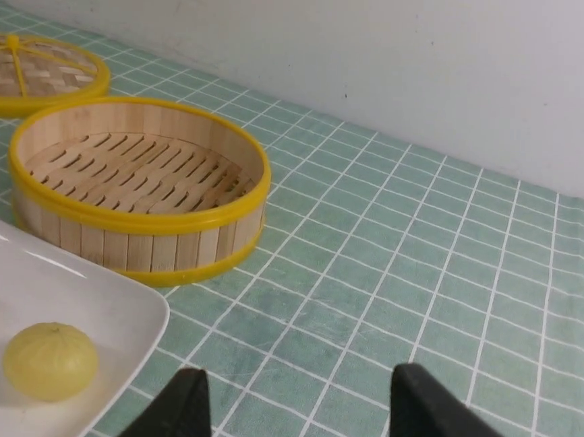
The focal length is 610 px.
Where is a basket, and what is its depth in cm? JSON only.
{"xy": [140, 174], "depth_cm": 58.6}
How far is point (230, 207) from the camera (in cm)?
49.1
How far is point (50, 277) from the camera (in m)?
0.47
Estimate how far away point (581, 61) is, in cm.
69.3
